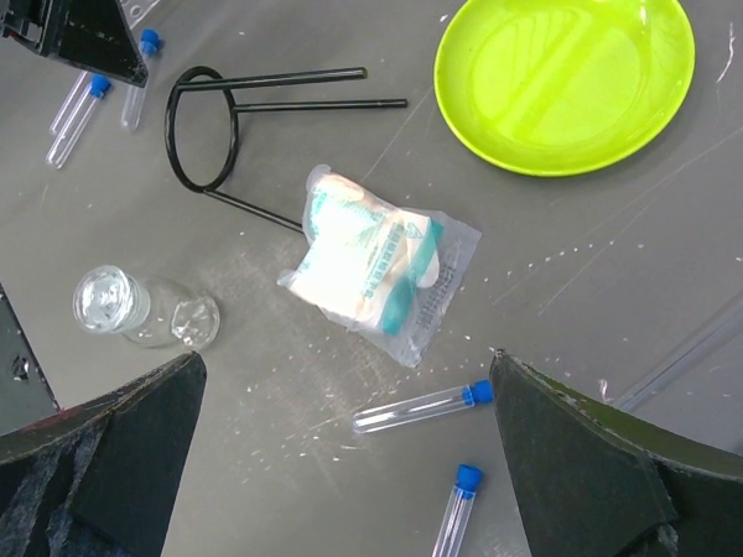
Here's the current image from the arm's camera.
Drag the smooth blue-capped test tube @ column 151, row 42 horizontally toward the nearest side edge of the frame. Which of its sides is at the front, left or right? left
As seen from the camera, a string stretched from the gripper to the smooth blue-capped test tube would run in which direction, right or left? left
